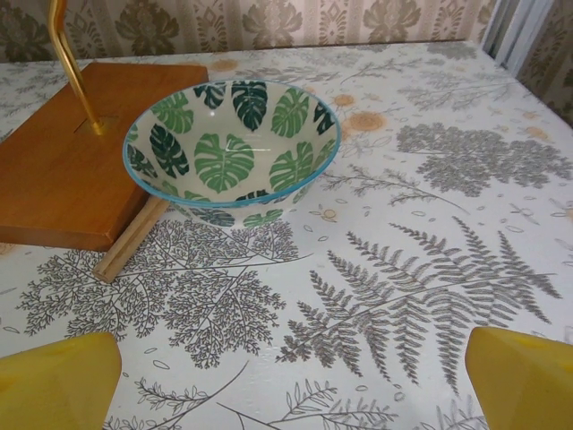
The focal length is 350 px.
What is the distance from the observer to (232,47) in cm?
41.9

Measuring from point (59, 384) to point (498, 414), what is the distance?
0.10 metres

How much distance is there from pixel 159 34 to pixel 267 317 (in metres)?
0.36

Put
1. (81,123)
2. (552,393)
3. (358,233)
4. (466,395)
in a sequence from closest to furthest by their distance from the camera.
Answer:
(552,393)
(466,395)
(358,233)
(81,123)

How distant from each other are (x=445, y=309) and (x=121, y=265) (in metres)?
0.18

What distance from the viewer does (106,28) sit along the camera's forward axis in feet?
1.27

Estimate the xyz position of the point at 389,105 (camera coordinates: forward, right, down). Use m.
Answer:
(0.323, 0.093, -0.101)

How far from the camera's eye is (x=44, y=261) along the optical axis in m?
0.21

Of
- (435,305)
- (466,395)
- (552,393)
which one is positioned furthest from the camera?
(435,305)

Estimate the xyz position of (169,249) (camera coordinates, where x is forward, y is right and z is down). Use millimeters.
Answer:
(212, -73, 21)

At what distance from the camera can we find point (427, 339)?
0.17 m

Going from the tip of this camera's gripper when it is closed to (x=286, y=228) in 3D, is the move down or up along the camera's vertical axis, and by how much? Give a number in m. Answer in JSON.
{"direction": "up", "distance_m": 0.027}

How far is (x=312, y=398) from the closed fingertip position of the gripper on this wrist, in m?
0.08

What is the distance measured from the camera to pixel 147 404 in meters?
0.15

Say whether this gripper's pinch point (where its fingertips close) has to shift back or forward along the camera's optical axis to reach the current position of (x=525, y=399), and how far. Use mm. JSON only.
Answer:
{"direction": "back", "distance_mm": 21}

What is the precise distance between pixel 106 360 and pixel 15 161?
22.4 cm

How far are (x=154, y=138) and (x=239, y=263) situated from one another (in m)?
0.09

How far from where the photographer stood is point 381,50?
0.41 metres

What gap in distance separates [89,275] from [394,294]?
173 mm

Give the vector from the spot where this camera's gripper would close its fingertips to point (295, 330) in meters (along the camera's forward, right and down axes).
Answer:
(0.084, 0.002, 0.023)

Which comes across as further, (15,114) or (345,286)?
(15,114)

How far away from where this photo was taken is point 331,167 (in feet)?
0.86

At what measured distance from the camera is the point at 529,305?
186mm

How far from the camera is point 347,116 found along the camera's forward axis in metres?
0.31

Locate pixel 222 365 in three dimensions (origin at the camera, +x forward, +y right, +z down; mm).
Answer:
(166, -32, 72)

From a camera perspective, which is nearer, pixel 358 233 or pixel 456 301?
pixel 456 301
